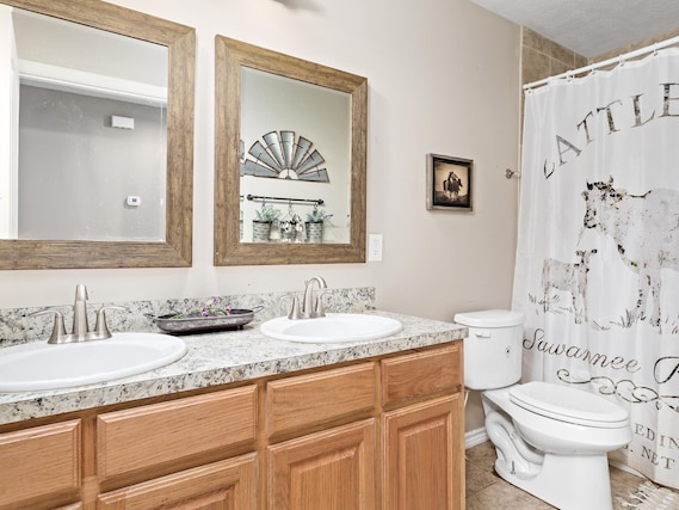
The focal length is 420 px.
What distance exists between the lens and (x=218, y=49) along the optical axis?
1.51 metres

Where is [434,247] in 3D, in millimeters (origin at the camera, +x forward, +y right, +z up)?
(2157, 498, 37)

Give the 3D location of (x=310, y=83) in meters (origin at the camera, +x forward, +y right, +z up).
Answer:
(1.73, -0.12, 0.72)

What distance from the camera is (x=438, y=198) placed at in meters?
2.14

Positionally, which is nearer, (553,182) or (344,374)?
(344,374)

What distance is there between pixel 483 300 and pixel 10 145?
7.26ft

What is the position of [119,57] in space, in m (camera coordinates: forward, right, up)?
(1.36, -0.72, 0.64)

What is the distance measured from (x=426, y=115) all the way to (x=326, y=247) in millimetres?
905

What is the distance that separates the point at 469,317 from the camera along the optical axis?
6.85 ft

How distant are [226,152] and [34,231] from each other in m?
0.65

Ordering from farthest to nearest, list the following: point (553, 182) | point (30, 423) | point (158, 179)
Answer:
point (553, 182), point (158, 179), point (30, 423)

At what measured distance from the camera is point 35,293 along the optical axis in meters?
1.23

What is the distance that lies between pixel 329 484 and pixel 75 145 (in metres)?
1.27

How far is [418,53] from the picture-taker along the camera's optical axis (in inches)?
81.6

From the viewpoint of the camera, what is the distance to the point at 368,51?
6.24ft

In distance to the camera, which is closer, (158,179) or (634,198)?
(158,179)

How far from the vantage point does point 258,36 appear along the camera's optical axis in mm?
1610

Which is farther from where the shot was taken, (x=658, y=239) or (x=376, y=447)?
(x=658, y=239)

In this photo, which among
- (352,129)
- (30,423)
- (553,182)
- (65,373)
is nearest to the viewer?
(30,423)

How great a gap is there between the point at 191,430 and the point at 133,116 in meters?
1.02

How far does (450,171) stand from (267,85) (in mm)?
1052

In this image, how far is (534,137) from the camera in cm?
241

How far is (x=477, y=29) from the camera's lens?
231 centimetres
